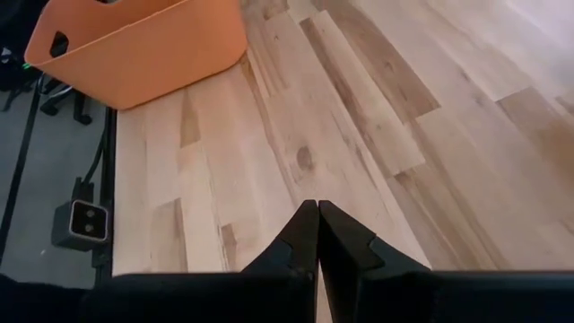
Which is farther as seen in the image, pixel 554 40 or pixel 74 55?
pixel 74 55

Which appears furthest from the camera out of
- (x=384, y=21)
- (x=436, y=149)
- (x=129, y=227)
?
(x=384, y=21)

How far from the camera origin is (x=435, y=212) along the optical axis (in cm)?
25.9

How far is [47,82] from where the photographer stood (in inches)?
85.32

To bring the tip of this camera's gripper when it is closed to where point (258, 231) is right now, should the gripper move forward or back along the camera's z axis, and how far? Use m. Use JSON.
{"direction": "forward", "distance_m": 0.189}

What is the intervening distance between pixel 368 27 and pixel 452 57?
0.117 metres

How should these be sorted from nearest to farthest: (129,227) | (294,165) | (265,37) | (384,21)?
(294,165)
(129,227)
(384,21)
(265,37)

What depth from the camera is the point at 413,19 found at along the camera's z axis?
1.214ft

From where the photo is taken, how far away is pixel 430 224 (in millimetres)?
255

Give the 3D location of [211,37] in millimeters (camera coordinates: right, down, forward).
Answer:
(-103, -158, 366)

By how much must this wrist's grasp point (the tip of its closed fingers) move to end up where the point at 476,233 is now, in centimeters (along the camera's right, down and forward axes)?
(14.3, 4.1, 13.3)

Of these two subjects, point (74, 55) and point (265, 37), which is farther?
point (265, 37)

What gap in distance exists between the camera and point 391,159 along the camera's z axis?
29.3 centimetres

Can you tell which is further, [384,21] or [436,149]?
[384,21]

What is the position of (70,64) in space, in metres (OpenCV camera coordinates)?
(-0.268, -0.118, 0.347)

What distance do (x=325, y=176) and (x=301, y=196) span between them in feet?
0.105

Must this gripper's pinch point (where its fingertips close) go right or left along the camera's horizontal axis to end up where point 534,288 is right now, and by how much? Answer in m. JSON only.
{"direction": "right", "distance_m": 0.019}

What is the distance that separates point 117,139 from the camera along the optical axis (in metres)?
0.428

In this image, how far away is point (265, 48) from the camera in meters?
0.425

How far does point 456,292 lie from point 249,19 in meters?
0.507

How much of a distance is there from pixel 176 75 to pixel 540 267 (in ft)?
1.463

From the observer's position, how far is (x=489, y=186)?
0.838ft

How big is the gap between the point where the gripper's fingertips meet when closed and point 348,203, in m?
0.183

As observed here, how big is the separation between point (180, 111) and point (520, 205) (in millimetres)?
406

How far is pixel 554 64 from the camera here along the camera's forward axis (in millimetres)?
289

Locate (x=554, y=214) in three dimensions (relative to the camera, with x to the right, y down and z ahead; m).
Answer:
(0.211, 0.042, 0.232)

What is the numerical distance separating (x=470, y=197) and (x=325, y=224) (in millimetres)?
226
